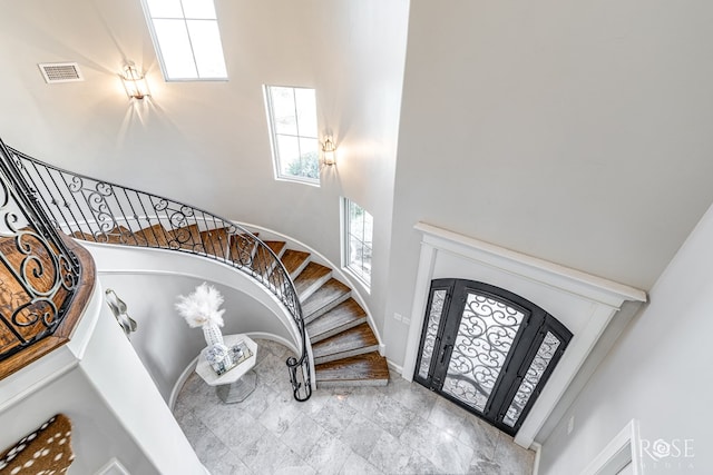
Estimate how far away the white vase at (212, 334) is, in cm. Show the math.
Opposite edges: (209, 324), (214, 344)
True size ≈ 30.5 cm
Apparent size = √((214 - 209)² + (344 - 324)²) = 21 px
Focal length ≈ 310 px
Depth = focal length × true size / apparent size = 310 × 30.5 / 21 = 450.2 cm
